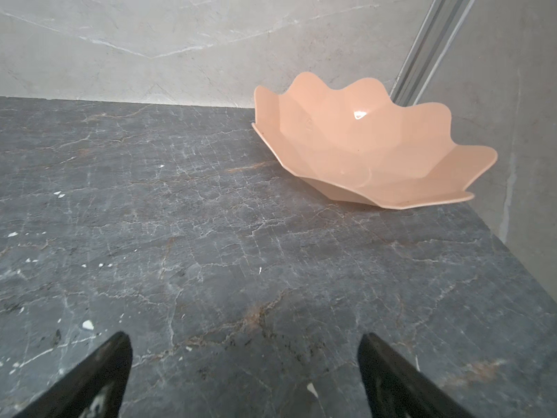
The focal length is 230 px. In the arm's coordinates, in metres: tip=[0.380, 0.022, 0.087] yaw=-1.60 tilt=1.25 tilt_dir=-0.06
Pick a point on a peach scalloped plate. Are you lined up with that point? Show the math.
Peach scalloped plate: at (373, 151)
Spot straight below the gripper: (236, 387)
Gap right in the image ≈ 0.187 m
Gap up in the image ≈ 0.252 m
Image right, in the arm's axes = (cos(yaw), sin(yaw)) = (cos(-1.60), sin(-1.60)) = (-0.029, -1.000)
Image up, in the arm's axes = (-sin(yaw), cos(yaw)) = (1.000, -0.029)
Move = gap right * image right + gap up * image up = 0.187 * (-0.029, -1.000) + 0.252 * (1.000, -0.029) = (0.247, -0.194) m
Goal = tip + move = (0.380, 0.022) + (0.247, -0.194) = (0.627, -0.172) m
Length of the move = sqrt(0.247^2 + (-0.194)^2) = 0.314 m
Lined up (within 0.02 m)? 0.314 >= 0.02, so no
